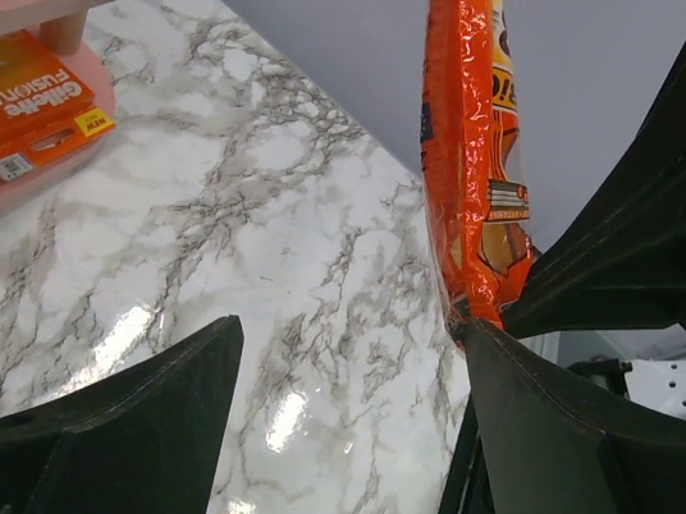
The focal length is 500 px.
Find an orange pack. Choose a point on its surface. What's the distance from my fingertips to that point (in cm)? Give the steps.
Where the fingertips would meet: at (353, 330), depth ≈ 14.9 cm
Orange pack: at (475, 189), depth ≈ 15.6 cm
Ahead = object depth − fingertip depth = 15.6 − 14.9 = 0.7 cm
Right of the fingertips ≈ 3.8 cm
Down from the fingertips ≈ -4.3 cm
Distance = √(ahead² + right² + down²) = √(0.7² + 3.8² + (-4.3)²) = 5.8 cm
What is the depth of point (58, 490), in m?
0.06
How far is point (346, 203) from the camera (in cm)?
58.3
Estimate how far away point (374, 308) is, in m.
0.53
